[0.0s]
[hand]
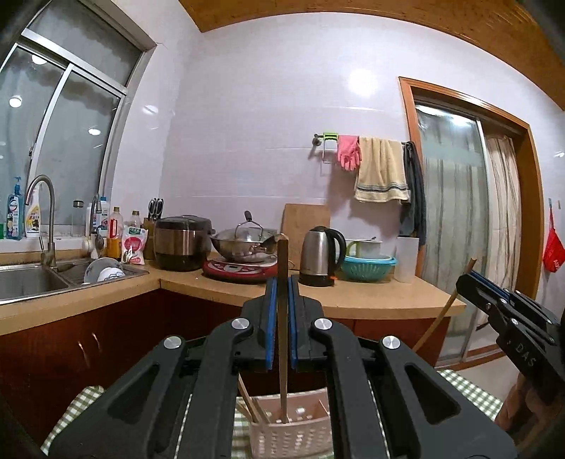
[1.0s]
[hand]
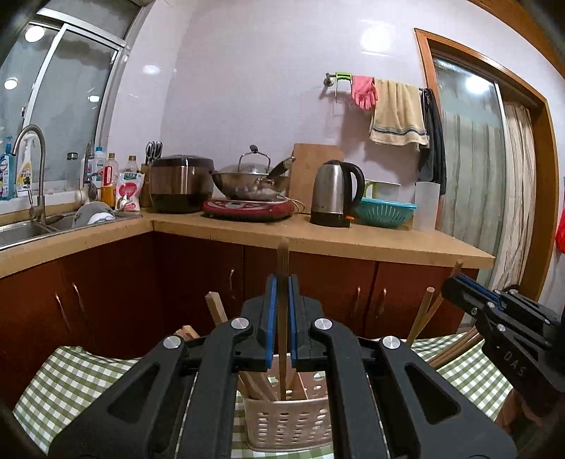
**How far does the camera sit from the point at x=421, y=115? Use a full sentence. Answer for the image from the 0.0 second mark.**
The depth of the point at x=421, y=115 is 1.280 meters.

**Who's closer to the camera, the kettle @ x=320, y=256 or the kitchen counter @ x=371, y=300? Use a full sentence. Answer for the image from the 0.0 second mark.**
Checking the kettle @ x=320, y=256 against the kitchen counter @ x=371, y=300, the one with less depth is the kitchen counter.

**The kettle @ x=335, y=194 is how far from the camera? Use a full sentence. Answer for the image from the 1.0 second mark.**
The kettle @ x=335, y=194 is at a depth of 0.723 meters.

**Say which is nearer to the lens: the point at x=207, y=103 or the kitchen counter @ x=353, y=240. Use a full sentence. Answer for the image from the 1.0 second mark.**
Comparing how far the point at x=207, y=103 and the kitchen counter @ x=353, y=240 are from the camera, the nearer is the kitchen counter @ x=353, y=240.

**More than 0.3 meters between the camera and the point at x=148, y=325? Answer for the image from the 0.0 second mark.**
yes

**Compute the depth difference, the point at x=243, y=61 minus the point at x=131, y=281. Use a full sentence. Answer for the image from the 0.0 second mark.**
The difference in camera distance, the point at x=243, y=61 minus the point at x=131, y=281, is 0.687 meters.

